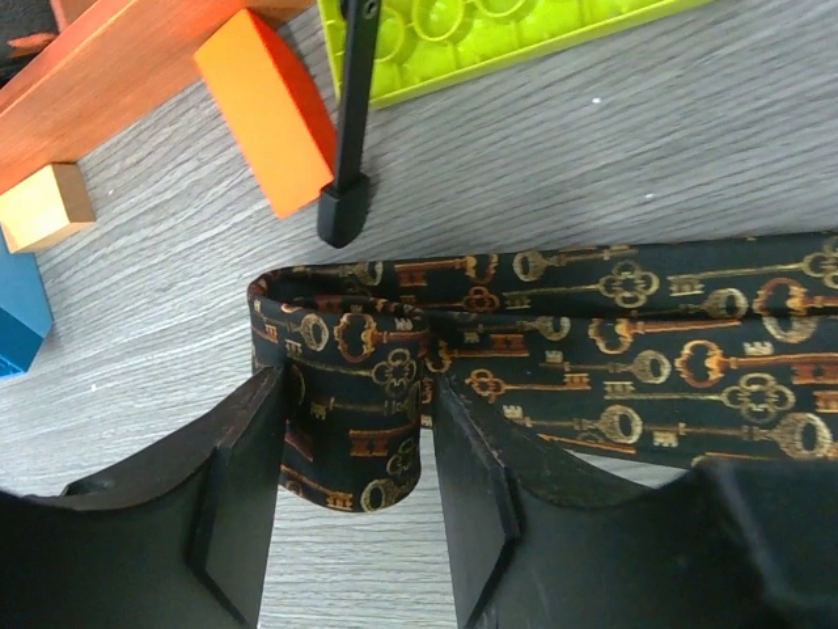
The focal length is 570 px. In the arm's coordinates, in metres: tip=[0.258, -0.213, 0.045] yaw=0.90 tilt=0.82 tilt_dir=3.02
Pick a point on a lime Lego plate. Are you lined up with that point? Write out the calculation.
Lime Lego plate: at (449, 39)
Going straight down, the gripper lands at: (354, 385)
Gap right in the picture ≈ 0.017 m
Gap up in the picture ≈ 0.086 m
Picture right, in the arm's axes = (cos(yaw), sin(yaw)) = (cos(0.90), sin(0.90)) = (0.622, 0.783)
Picture up, in the arm's axes = (-sin(yaw), cos(yaw)) = (-0.783, 0.622)
Move = gap right × picture right + gap up × picture up = 0.017 × (0.622, 0.783) + 0.086 × (-0.783, 0.622) = (-0.057, 0.067) m
Goal = tip + move = (0.258, -0.213) + (-0.057, 0.067) = (0.201, -0.146) m
Distance to move = √((-0.057)² + 0.067²) = 0.088 m
Lined up (within 0.02 m)? 0.088 ≥ 0.02, so no
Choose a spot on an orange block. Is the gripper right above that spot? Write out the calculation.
Orange block: at (253, 71)
Going straight down, the gripper lands at: (354, 385)
Gap right in the picture ≈ -0.038 m
Gap up in the picture ≈ 0.083 m
Picture right, in the arm's axes = (cos(yaw), sin(yaw)) = (cos(0.90), sin(0.90)) = (0.622, 0.783)
Picture up, in the arm's axes = (-sin(yaw), cos(yaw)) = (-0.783, 0.622)
Move = gap right × picture right + gap up × picture up = -0.038 × (0.622, 0.783) + 0.083 × (-0.783, 0.622) = (-0.089, 0.022) m
Goal = tip + move = (0.258, -0.213) + (-0.089, 0.022) = (0.169, -0.191) m
Distance to move = √((-0.089)² + 0.022²) = 0.092 m
Lined up (within 0.02 m)? 0.092 ≥ 0.02, so no
